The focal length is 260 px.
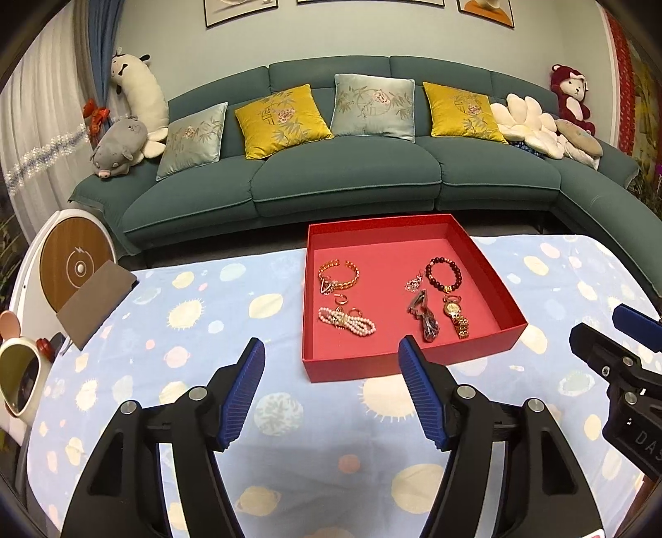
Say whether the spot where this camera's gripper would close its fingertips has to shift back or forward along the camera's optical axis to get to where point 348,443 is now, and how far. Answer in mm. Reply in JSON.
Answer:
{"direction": "forward", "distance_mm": 71}

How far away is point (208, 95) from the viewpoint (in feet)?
3.711

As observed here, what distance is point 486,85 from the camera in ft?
3.497

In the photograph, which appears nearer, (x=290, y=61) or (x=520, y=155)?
(x=520, y=155)

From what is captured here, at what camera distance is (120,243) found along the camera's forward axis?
0.970 m

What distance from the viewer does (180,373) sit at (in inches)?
10.53

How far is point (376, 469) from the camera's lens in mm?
178

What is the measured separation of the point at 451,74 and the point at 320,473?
71.31 inches

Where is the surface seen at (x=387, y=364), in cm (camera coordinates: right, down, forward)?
(5.3, 8.2, 23.2)

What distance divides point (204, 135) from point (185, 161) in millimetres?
164

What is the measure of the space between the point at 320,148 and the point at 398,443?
104.5 centimetres

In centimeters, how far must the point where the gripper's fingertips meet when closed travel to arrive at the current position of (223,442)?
7.9

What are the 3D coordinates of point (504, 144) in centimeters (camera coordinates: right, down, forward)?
(86.3, -67.3, 94.3)

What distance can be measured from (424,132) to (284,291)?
3.945 ft

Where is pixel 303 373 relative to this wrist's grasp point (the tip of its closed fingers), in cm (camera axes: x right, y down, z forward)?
(-3.1, 6.7, 13.3)

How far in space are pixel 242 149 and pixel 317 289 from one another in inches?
45.81

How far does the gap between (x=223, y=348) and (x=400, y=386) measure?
216 mm

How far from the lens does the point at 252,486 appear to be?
16.9 centimetres

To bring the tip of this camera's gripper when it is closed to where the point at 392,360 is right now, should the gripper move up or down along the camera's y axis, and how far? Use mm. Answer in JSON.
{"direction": "down", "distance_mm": 42}

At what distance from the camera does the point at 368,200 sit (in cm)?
88.3

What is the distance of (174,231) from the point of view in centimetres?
93.3

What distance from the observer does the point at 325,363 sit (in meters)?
0.224

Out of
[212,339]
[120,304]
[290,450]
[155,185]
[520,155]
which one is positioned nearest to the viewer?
[290,450]

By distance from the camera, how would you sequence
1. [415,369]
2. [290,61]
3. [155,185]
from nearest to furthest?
[415,369] < [155,185] < [290,61]

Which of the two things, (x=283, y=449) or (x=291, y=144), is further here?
(x=291, y=144)

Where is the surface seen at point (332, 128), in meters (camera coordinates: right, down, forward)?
(0.001, -0.748, 1.123)

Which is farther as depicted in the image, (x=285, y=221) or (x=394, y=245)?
(x=285, y=221)
